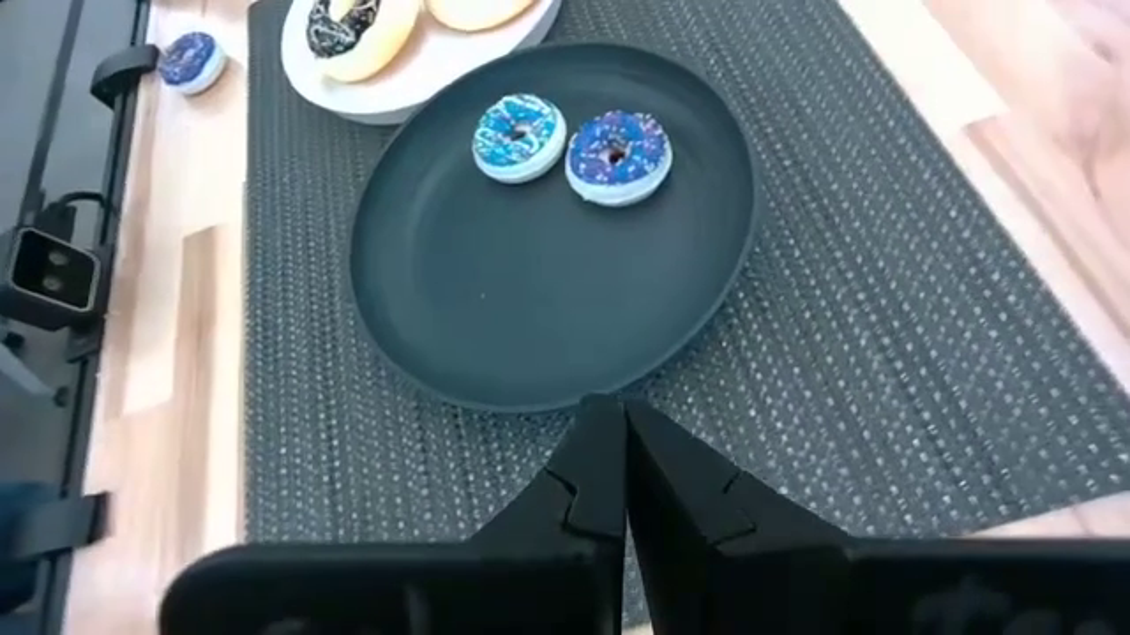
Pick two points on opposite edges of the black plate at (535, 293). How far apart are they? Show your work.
True size ≈ 19.1 cm
Edge pixels: (354, 289), (751, 162)
Size in the image = √((751 − 354)² + (289 − 162)²) = 417 px
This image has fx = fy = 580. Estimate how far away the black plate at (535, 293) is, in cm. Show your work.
Distance from the camera = focal length × true size / size in the image = 580 × 19.1 / 417 = 26.6 cm
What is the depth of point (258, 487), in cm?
27.7
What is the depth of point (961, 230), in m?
0.235
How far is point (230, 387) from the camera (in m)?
0.306
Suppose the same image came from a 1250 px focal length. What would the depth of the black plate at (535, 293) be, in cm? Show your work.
Distance from the camera = focal length × true size / size in the image = 1250 × 19.1 / 417 = 57.3 cm
